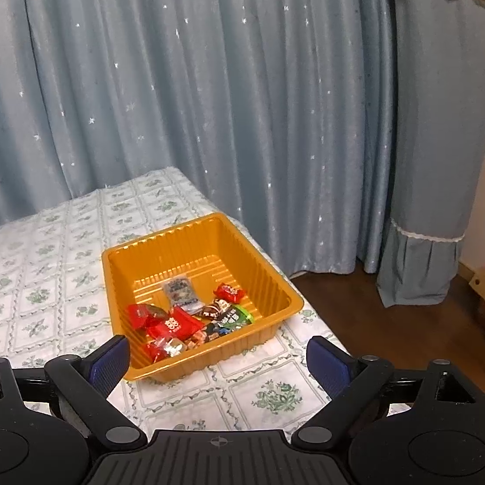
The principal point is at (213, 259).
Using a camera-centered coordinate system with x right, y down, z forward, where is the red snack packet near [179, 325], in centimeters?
-4.7, 7.9, 40.3

